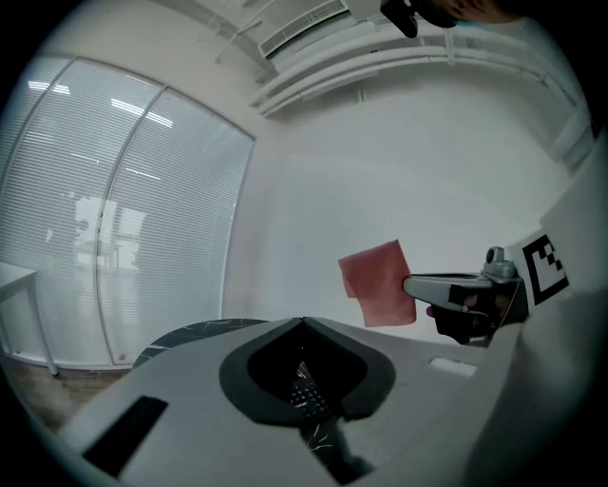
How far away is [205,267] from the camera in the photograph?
1134 millimetres

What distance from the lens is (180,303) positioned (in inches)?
36.83

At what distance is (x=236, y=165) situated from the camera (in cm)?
124.0

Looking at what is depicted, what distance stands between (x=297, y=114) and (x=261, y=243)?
1661 millimetres

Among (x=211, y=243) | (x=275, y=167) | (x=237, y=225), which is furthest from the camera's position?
(x=275, y=167)

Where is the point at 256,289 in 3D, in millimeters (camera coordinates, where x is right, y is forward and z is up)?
(-469, 1384, -464)

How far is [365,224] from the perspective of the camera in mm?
840

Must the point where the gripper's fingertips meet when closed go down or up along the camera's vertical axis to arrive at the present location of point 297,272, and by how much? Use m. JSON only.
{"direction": "down", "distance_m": 0.169}

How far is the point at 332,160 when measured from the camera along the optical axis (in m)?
1.042

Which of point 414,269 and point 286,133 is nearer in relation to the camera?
point 414,269

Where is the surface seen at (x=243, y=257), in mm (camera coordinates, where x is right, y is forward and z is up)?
(-609, 1403, -137)

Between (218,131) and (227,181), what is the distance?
0.498 metres

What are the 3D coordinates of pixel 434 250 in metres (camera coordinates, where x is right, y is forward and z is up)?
(0.674, 0.586, -0.034)

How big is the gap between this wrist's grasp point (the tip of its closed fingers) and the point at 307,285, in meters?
0.956

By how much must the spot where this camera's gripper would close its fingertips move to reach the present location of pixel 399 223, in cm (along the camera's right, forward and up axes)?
(53.4, 60.7, 17.1)

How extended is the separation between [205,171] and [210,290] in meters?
1.072

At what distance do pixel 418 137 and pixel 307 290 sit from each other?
132.1 centimetres

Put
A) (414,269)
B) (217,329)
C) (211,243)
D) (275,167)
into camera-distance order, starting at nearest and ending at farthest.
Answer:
(217,329)
(414,269)
(211,243)
(275,167)

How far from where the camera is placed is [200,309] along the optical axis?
3.548ft

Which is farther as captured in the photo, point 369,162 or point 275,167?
point 275,167

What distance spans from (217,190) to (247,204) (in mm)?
326

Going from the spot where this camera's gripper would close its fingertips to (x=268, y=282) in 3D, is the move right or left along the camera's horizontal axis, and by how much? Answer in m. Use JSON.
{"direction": "left", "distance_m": 0.333}

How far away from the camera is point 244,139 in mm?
1246

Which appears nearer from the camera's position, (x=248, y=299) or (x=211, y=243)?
(x=211, y=243)

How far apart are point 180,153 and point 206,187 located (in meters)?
0.365

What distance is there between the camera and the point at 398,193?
0.733m

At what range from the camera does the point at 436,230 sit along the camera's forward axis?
0.590 metres
